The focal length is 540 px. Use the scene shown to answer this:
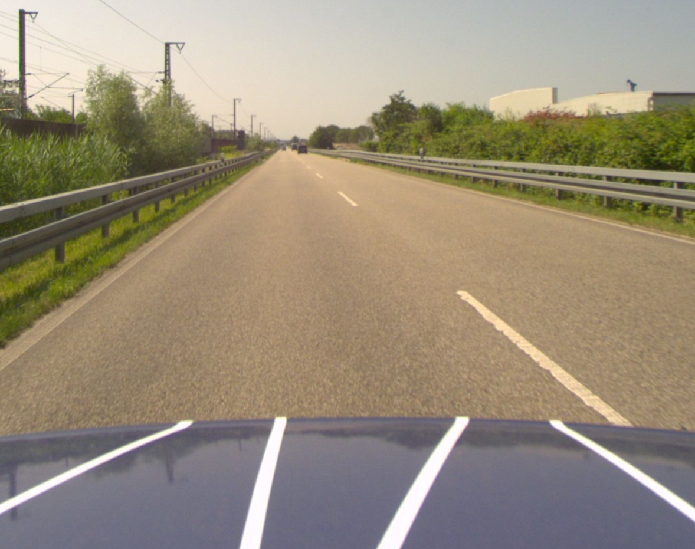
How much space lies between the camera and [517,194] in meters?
16.0

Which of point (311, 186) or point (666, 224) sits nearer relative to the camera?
point (666, 224)

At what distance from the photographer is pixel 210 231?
10534 millimetres

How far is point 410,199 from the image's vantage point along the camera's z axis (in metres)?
15.5

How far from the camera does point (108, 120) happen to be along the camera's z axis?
17820 mm

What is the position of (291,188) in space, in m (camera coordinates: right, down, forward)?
(-2.16, -3.22, 20.16)

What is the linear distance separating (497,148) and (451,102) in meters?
13.1

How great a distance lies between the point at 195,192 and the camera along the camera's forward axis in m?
18.9

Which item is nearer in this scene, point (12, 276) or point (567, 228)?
point (12, 276)

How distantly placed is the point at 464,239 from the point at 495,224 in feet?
5.23

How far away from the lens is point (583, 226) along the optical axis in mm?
10509

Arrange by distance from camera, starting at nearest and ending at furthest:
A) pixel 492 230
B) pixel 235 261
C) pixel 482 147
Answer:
pixel 235 261 < pixel 492 230 < pixel 482 147

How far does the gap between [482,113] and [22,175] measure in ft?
82.9

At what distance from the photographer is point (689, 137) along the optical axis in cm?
1347

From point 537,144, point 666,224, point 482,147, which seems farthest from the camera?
point 482,147

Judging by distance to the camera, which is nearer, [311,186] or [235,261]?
[235,261]

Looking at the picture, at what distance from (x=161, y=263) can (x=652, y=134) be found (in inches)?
495

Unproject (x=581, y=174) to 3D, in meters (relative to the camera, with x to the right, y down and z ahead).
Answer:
(5.26, -2.34, 12.76)

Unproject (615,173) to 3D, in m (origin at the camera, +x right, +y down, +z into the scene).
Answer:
(6.47, -2.55, 13.79)

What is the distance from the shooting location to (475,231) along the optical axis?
33.3ft

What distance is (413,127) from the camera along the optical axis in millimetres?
30722

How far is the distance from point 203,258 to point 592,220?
24.8 ft

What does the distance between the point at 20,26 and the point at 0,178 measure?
42.4m
